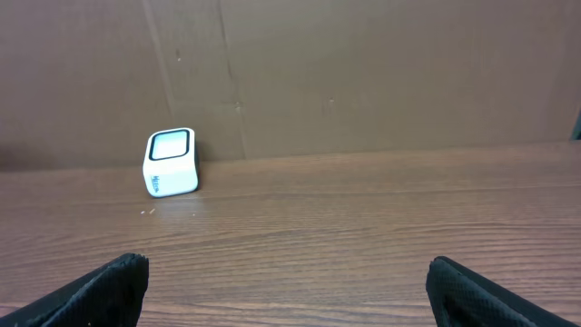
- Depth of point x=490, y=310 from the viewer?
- 0.066 m
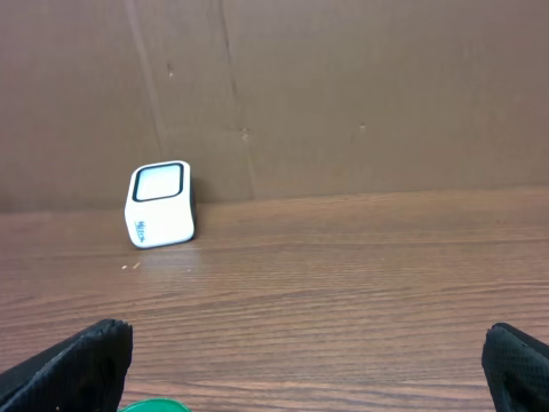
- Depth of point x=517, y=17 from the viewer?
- 0.470 m
